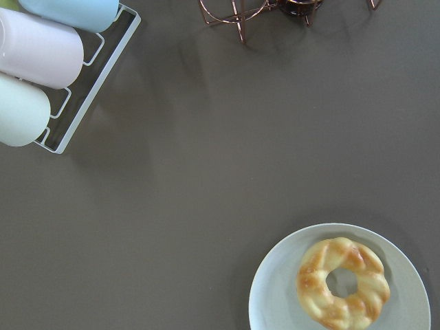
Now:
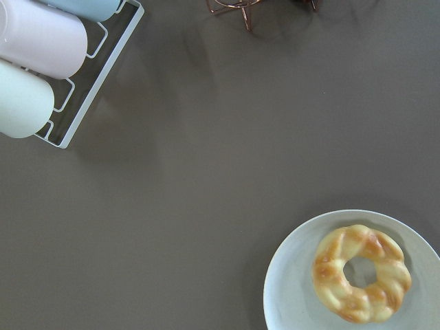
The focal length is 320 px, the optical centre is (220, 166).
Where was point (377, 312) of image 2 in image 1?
[356, 321]
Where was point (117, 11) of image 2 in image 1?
[115, 19]
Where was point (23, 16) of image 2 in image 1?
[20, 31]
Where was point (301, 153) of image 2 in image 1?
[290, 166]
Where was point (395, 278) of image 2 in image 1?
[374, 289]
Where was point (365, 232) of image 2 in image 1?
[348, 245]
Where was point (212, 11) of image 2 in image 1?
[208, 22]
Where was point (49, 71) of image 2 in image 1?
[46, 82]
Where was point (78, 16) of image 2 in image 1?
[74, 27]
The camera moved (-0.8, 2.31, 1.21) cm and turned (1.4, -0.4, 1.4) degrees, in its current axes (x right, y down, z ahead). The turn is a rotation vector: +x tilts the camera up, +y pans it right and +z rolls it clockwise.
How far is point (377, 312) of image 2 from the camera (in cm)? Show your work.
Match in image 1: (356, 321)
Lens distortion: small
With the camera's turn undone = (356, 321) rotated by (-1.4, 0.4, -1.4) degrees = (364, 328)
Shift in y = 328 - 312 = 16 px
Pixels from centre = 328 - 166 = 162 px
Depth = (focal length * move down - pixels from centre * move ahead) / shift = (320 * 2.31 - 162 * 1.21) / 16 = (739.2 - 196.02) / 16 = 543.18 / 16 = 33.9 cm
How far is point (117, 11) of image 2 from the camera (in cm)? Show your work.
Match in image 1: (115, 19)
Lens distortion: small
With the camera's turn undone = (115, 19) rotated by (-1.4, 0.4, -1.4) degrees = (115, 31)
Shift in y = 31 - 11 = 20 px
Pixels from centre = 31 - 166 = -135 px
Depth = (focal length * move down - pixels from centre * move ahead) / shift = (320 * 2.31 - (-135) * 1.21) / 20 = (739.2 - (-163.35)) / 20 = 902.55 / 20 = 45.1 cm
